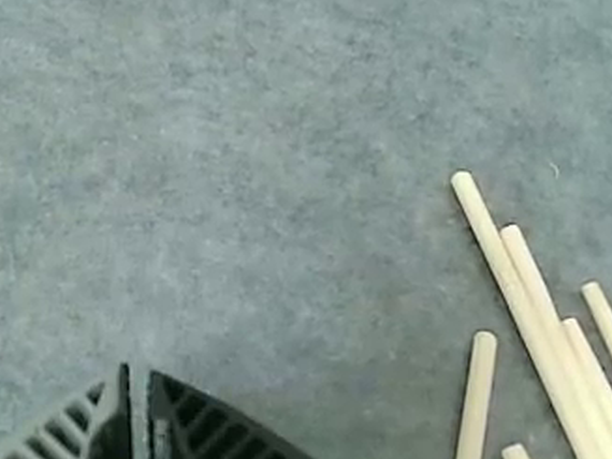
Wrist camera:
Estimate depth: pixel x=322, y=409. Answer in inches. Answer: Depth: 6.9 inches.
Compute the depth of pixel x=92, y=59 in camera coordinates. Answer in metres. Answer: Roughly 0.186 metres.
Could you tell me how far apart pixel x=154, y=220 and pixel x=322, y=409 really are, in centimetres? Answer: ~5.3 centimetres
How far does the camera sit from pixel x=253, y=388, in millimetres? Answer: Close to 173 millimetres.
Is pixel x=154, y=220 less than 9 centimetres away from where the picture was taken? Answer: no
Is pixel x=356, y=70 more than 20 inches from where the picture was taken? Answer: no
